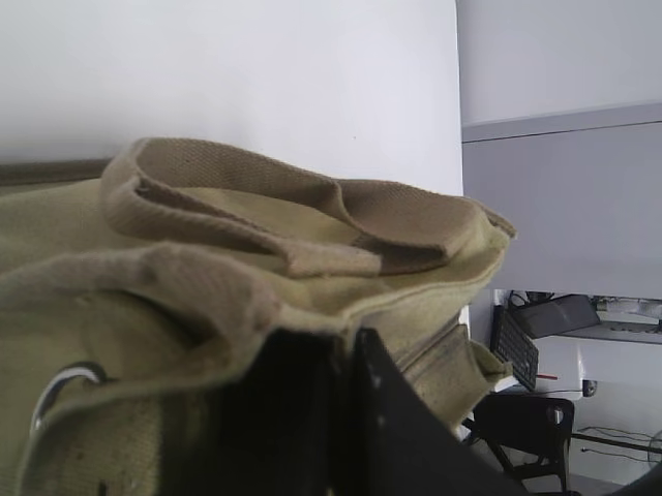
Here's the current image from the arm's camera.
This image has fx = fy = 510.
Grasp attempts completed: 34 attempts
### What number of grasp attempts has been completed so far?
34 attempts

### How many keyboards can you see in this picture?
There is one keyboard in view.

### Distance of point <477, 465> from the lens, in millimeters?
68 mm

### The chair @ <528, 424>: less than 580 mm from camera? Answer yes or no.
no

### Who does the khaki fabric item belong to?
The photo doesn't show who owns the khaki fabric item, so I can't tell.

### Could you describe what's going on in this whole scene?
A khaki fabric item with a strap fills much of the foreground, lying against a plain pale surface, with dark, blurry shapes at the bottom. Off to the right, the tilted view shows grey panels, a black keyboard, a dark chair and some loose cables.

